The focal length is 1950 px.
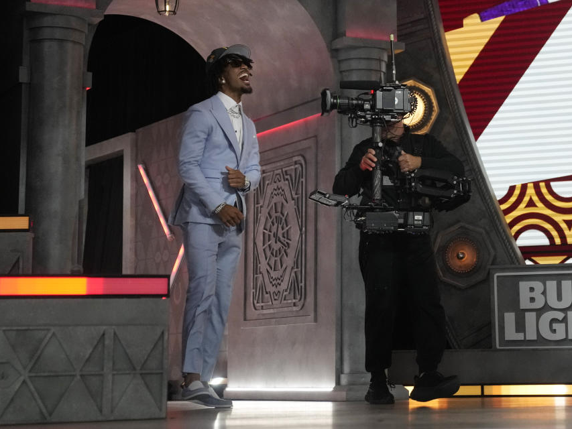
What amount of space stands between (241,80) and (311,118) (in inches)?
157

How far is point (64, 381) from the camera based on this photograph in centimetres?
593

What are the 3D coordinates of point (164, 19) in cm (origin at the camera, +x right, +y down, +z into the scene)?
(-78, -125, 1247)

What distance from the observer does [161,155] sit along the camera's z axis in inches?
744

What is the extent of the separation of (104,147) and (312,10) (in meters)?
10.1

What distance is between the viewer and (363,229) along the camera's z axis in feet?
26.5

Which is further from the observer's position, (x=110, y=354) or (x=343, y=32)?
(x=343, y=32)

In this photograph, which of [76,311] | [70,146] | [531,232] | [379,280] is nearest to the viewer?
[76,311]

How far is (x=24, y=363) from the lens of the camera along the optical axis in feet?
19.3

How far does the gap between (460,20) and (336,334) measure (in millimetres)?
3916

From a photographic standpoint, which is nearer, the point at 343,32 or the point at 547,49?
the point at 343,32

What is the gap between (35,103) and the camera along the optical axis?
9.67 m

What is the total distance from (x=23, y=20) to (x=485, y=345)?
180 inches

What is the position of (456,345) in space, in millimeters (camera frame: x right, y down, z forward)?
(1144, 881, 13083)

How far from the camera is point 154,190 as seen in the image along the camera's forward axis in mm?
19323

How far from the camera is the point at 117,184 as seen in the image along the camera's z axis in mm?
21415

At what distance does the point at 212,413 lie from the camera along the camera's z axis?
22.7ft

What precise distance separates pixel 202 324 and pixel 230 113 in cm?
97

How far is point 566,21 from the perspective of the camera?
13.9 m

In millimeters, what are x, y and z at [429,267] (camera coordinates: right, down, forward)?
(610, 224, 8276)

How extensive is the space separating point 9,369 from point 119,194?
15418mm

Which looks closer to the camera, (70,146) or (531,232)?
(70,146)

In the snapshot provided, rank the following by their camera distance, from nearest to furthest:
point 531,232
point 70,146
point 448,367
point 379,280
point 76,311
point 76,311
point 379,280
point 70,146
point 448,367
point 531,232
